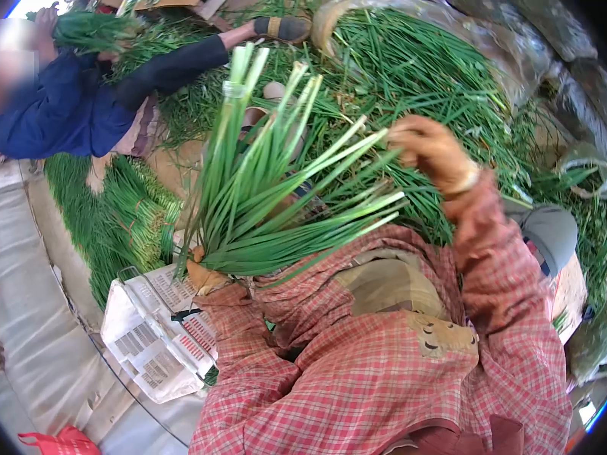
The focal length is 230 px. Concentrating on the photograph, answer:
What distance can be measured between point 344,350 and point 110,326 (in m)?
1.055

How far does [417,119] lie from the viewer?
0.235 metres

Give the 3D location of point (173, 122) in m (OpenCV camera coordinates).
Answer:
(-0.500, -0.407, 0.734)

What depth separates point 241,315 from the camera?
34.6cm

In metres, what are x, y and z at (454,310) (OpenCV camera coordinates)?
(0.246, 0.134, 0.304)

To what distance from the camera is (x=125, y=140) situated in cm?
61.6

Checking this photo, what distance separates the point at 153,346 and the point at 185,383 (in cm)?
32.9

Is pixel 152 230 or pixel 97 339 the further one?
pixel 97 339

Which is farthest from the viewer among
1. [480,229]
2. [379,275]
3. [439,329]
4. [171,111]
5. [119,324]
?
[119,324]

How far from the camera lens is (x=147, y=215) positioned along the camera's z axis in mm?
691

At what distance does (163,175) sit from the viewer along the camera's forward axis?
824 mm

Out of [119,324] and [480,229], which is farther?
[119,324]

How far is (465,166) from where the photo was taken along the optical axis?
0.706 ft

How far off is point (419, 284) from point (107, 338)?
1269 mm

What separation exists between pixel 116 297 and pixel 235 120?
0.793 m

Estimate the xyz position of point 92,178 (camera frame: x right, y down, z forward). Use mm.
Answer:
(-1255, -297, 941)

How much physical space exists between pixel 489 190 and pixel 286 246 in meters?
0.277

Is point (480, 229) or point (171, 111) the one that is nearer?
point (480, 229)

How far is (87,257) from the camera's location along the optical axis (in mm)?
975

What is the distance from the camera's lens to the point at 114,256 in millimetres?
875

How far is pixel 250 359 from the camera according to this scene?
29.1 cm

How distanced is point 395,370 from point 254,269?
238 mm

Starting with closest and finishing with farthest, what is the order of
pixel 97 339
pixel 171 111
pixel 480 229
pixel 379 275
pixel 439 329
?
pixel 439 329 < pixel 480 229 < pixel 379 275 < pixel 171 111 < pixel 97 339
